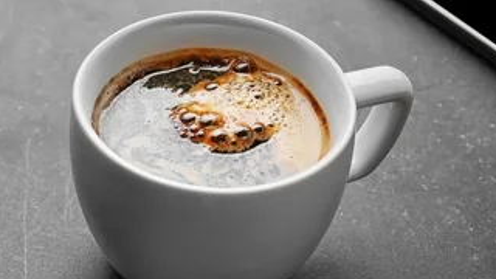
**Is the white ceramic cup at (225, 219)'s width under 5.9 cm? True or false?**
False

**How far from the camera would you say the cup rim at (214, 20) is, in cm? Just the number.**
61.5

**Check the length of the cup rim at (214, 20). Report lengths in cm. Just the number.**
10.4

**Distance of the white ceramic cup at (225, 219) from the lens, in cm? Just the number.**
55.6

